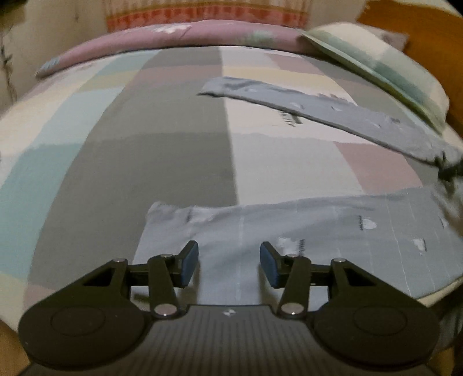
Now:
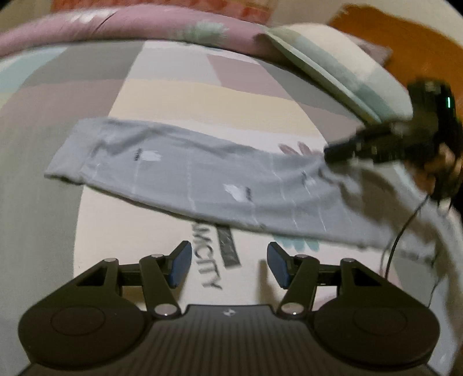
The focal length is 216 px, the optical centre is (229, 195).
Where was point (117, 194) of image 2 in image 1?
[242, 100]
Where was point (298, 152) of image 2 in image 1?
[330, 97]
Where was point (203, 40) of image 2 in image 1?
[260, 44]
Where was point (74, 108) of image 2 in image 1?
[199, 76]
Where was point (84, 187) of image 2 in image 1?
[225, 98]
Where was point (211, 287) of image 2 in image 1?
[290, 126]
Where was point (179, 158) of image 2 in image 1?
[267, 92]
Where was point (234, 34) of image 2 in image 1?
[281, 38]
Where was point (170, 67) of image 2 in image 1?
[246, 60]
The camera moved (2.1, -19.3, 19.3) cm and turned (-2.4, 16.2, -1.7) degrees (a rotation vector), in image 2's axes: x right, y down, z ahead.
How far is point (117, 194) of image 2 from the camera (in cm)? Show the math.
Same point in image 1: (242, 100)
Lens distortion: too large to triangulate
Estimated depth ~ 16.7 cm
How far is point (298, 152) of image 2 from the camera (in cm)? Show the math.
Same point in image 1: (330, 97)
Lens distortion: too large to triangulate
Estimated depth ~ 29.5 cm
